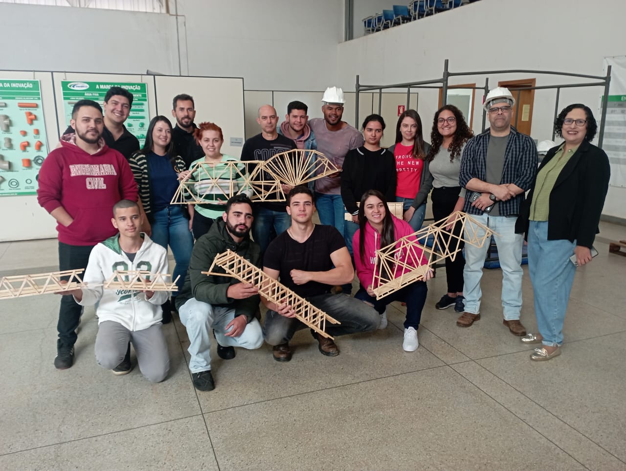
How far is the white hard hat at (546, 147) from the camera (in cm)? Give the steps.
Edge pixels: (539, 154), (554, 141)
Real size ≈ 22.3 cm
Apparent size = √((554 − 539)² + (154 − 141)²) = 20 px
Focal length ≈ 450 px
Distance from the camera = focal length × real size ÷ apparent size = 450 × 22.3 ÷ 20 = 501.8 cm
